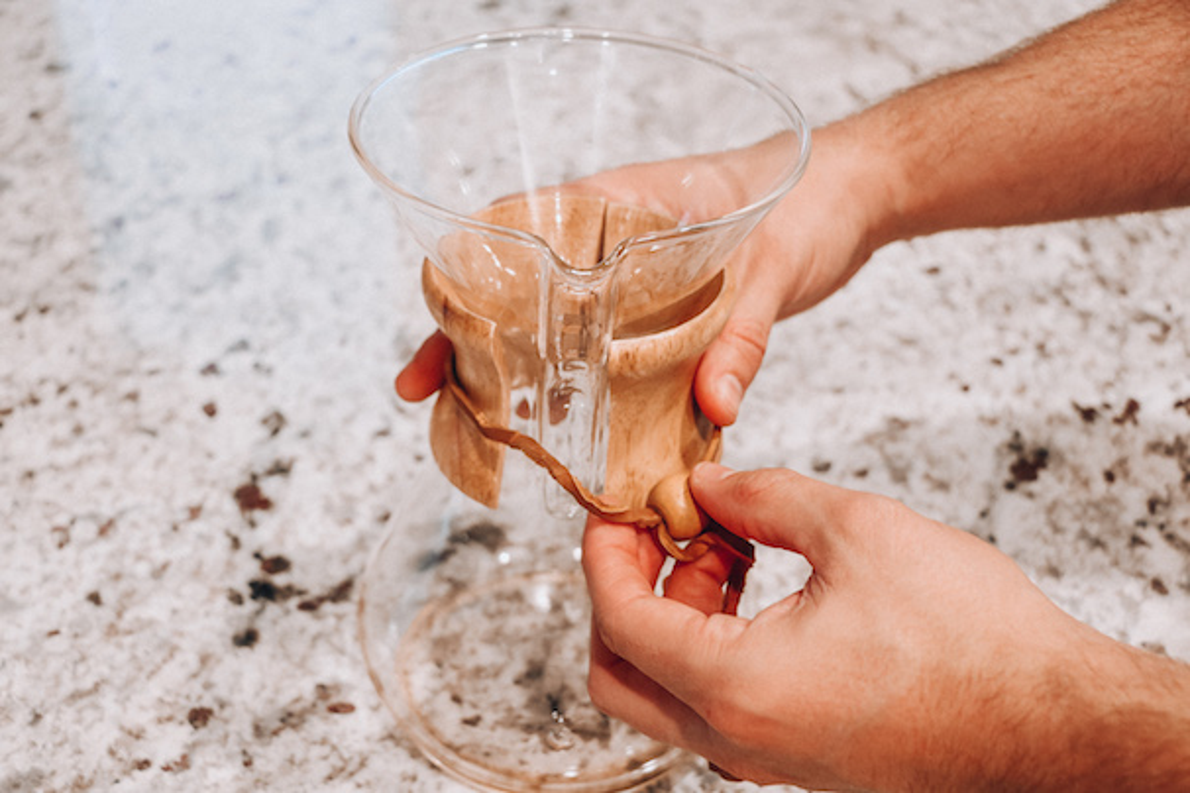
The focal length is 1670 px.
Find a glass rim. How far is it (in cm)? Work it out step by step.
Location: (595, 38)
Edges: (348, 116), (808, 136)
Apparent size = sqrt((808 - 348)**2 + (136 - 116)**2) = 460 px
Real size ~ 13.0 cm
Distance from the camera = focal length * real size / apparent size = 1670 * 13.0 / 460 = 47.2 cm
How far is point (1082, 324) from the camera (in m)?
0.69
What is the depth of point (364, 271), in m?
0.70
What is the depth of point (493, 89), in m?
0.50
